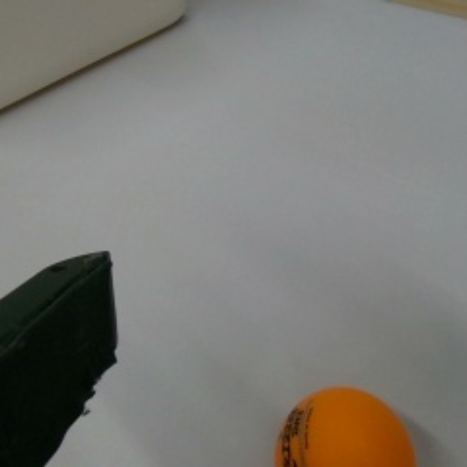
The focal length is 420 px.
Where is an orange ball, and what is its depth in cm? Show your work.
Position in the image: (343, 432)
Edge pixels: (285, 427), (403, 427)
Apparent size = 403 − 285 = 118 px
Real size ≈ 3.3 cm
Depth = focal length × real size ÷ apparent size = 420 × 3.3 ÷ 118 = 11.7 cm
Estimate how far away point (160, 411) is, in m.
0.154
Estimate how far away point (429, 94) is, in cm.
26.6
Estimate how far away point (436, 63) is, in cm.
28.8
